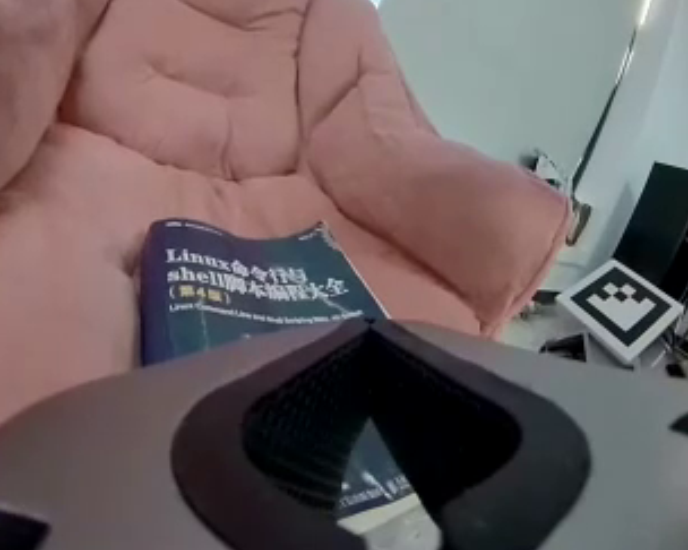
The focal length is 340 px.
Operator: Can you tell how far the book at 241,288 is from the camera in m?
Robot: about 0.257 meters
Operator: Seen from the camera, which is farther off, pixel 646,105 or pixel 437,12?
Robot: pixel 646,105
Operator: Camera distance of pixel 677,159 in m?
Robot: about 1.880 meters
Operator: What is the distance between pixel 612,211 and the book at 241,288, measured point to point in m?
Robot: about 2.220 meters
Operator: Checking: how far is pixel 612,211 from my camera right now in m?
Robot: about 1.696 meters
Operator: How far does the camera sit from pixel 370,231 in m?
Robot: about 0.406 meters
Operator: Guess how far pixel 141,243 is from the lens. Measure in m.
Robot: about 0.265 meters
